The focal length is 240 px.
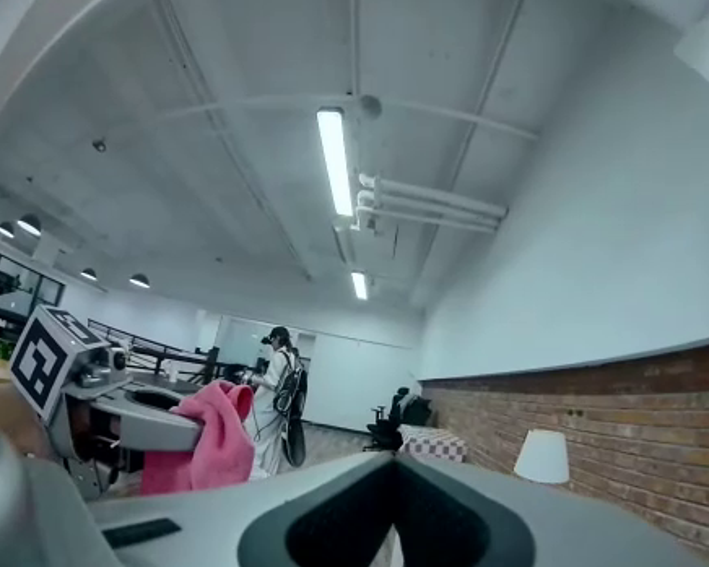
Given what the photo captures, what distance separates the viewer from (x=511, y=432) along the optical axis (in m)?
1.225

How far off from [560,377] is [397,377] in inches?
163.63

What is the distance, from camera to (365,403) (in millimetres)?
4696

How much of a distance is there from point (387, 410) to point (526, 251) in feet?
14.113

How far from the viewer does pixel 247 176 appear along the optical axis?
2966 mm

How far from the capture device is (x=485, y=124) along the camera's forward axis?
1427mm

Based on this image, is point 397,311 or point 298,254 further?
point 397,311

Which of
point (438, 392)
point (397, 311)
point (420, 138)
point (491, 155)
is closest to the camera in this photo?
point (491, 155)

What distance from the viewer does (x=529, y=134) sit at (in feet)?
4.421

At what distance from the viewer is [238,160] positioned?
106.77 inches

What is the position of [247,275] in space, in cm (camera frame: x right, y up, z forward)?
(-263.1, 24.1, 600.5)

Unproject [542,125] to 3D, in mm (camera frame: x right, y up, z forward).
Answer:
(1263, 1202, 1316)

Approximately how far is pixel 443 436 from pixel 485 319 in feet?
4.358

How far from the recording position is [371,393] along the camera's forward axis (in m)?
4.756

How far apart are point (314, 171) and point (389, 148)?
97.8cm

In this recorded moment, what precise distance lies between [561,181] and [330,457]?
3.930 metres

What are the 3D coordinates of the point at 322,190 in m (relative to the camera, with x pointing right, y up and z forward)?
(-0.406, 1.150, 3.039)

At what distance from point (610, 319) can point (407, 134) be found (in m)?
2.008

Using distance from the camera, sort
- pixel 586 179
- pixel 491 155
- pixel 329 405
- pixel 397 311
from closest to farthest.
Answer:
pixel 586 179
pixel 491 155
pixel 329 405
pixel 397 311

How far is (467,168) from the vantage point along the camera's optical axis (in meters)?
1.919

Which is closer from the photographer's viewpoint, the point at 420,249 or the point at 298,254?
the point at 420,249

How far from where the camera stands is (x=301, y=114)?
82.39 inches

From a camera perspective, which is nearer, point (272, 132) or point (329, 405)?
point (272, 132)
